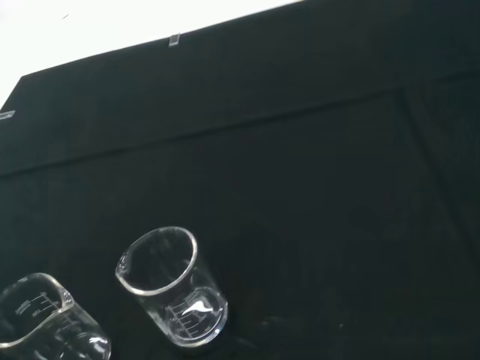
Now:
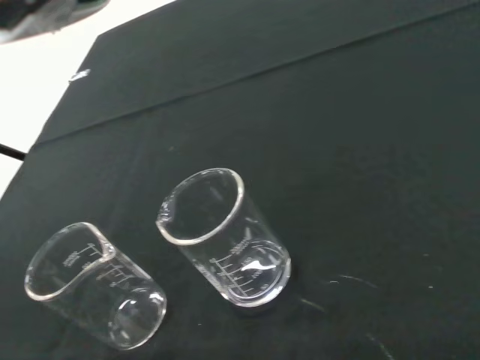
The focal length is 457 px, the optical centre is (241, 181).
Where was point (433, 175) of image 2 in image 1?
[340, 234]
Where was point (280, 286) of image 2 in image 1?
[220, 327]
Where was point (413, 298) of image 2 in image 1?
[328, 334]
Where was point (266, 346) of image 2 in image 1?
out of view
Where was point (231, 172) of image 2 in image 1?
[185, 231]
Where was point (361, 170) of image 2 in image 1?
[284, 227]
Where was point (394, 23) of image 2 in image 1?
[306, 103]
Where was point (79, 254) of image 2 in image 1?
[30, 302]
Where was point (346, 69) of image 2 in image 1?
[268, 138]
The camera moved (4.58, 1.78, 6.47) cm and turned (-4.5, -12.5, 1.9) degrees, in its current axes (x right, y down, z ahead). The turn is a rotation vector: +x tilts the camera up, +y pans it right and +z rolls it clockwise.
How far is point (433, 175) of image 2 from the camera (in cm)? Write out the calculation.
Same point in image 1: (340, 234)
Lens distortion: small
Corrected for the turn = (340, 234) rotated by (4.5, 12.5, -1.9) degrees = (452, 195)
Disparity in y = 195 - 175 = 20 px
Pixels from centre = 195 - 181 = 14 px
Depth = (focal length * move down - pixels from centre * move ahead) / disparity = (457 * 1.78 - 14 * 6.47) / 20 = (813.46 - 90.58) / 20 = 722.88 / 20 = 36.1 cm
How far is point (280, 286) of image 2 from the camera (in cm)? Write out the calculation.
Same point in image 1: (220, 327)
Lens distortion: small
Corrected for the turn = (220, 327) rotated by (4.5, 12.5, -1.9) degrees = (324, 289)
Disparity in x = 324 - 280 = 44 px
Pixels from centre = 324 - 241 = 83 px
Depth = (focal length * move right - pixels from centre * move ahead) / disparity = (457 * 4.58 - 83 * 6.47) / 44 = (2093.06 - 537.01) / 44 = 1556.05 / 44 = 35.4 cm
